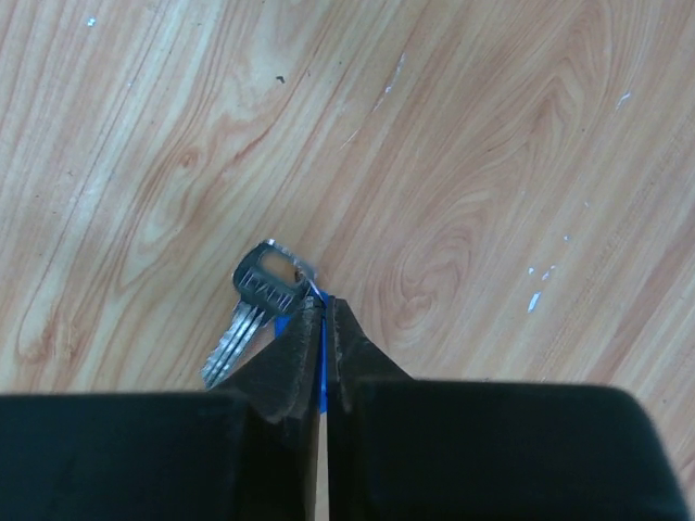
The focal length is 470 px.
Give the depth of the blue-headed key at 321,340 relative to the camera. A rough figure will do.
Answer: about 11 centimetres
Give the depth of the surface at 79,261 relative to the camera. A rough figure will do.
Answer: about 13 centimetres
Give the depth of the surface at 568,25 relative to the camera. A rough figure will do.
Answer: about 16 centimetres
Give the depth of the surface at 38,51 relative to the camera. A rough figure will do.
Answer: about 11 centimetres
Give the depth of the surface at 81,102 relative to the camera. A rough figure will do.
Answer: about 12 centimetres
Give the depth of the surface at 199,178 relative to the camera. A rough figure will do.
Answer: about 13 centimetres
